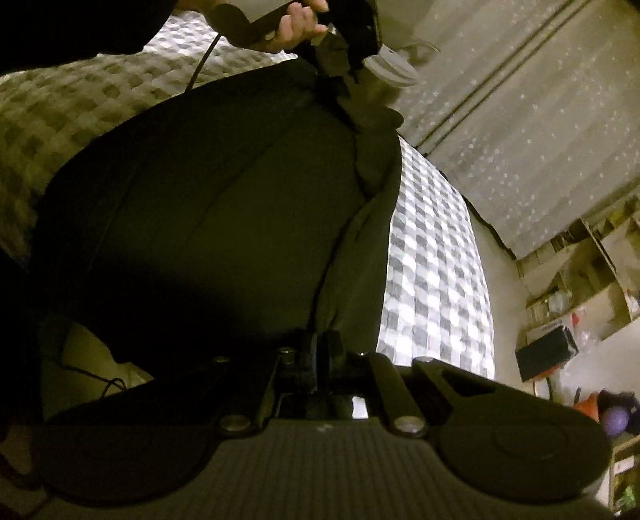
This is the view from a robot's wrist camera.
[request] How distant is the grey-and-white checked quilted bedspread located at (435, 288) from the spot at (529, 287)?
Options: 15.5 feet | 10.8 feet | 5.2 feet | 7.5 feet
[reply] 7.5 feet
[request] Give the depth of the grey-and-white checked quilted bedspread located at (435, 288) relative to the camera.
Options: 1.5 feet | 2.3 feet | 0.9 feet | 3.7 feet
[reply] 0.9 feet
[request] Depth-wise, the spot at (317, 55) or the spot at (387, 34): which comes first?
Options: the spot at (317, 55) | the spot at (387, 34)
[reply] the spot at (317, 55)
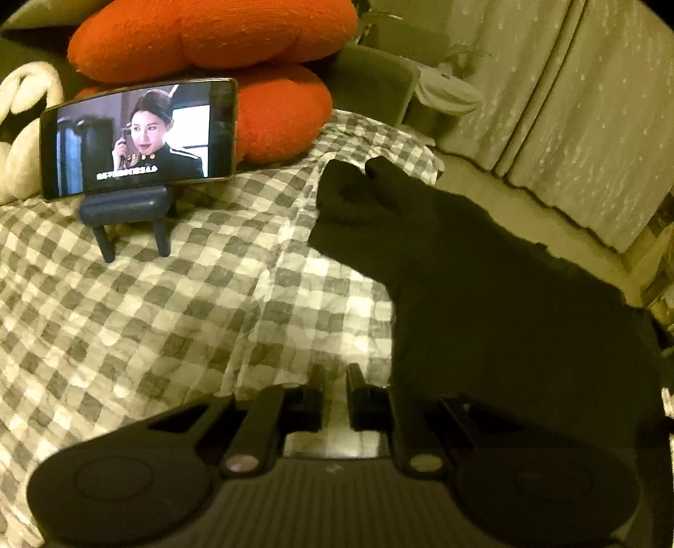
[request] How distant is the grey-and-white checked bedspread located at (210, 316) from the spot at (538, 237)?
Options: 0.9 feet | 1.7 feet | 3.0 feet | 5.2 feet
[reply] 5.2 feet
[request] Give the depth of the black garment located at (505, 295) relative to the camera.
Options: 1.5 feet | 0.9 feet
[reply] 0.9 feet
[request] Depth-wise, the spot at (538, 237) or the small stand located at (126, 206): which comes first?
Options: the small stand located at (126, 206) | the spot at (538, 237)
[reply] the small stand located at (126, 206)
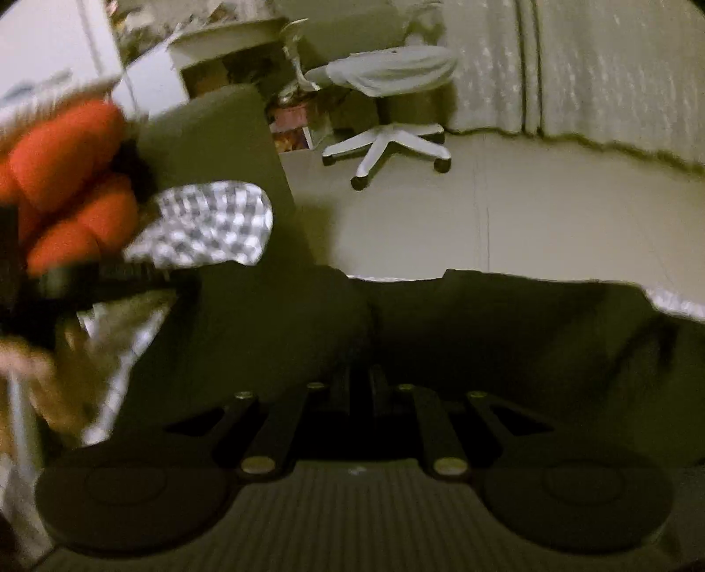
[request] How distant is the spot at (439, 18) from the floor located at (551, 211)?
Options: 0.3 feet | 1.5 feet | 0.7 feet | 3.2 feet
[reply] 3.2 feet
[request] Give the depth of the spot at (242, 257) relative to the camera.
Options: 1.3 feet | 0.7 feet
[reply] 1.3 feet
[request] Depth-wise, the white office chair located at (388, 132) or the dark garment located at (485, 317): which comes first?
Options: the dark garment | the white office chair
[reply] the dark garment
